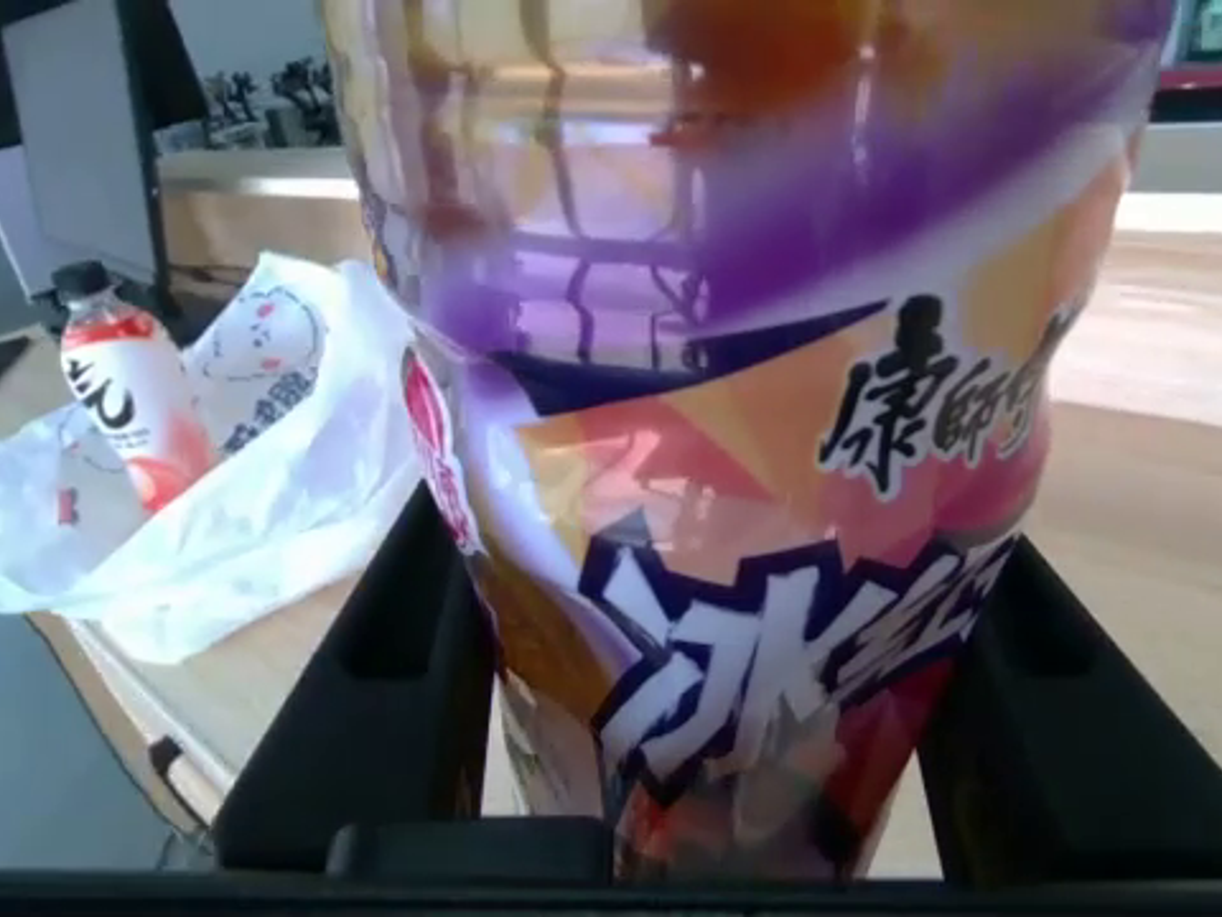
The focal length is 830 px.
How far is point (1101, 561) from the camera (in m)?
0.416
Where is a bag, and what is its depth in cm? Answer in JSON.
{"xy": [176, 574], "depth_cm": 47.0}
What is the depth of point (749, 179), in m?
0.053
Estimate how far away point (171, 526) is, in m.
0.461
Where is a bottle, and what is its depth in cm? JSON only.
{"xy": [118, 355], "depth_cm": 51.6}
